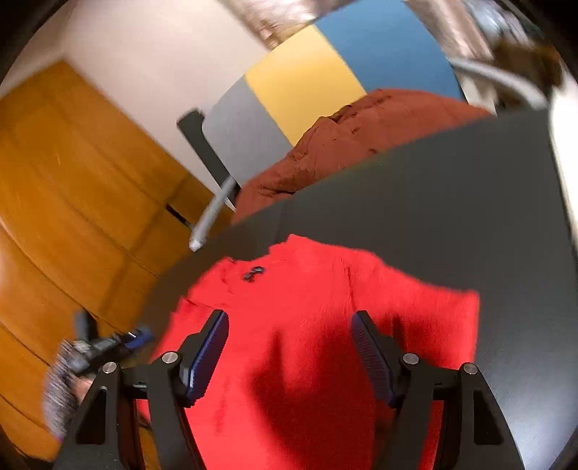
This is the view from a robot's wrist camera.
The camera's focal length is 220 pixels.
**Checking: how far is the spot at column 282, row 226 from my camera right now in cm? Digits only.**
38.3

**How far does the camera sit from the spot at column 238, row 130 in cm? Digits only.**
88.4

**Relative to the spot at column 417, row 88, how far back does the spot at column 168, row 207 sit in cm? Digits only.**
75.4

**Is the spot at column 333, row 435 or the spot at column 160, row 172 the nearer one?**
spot at column 333, row 435

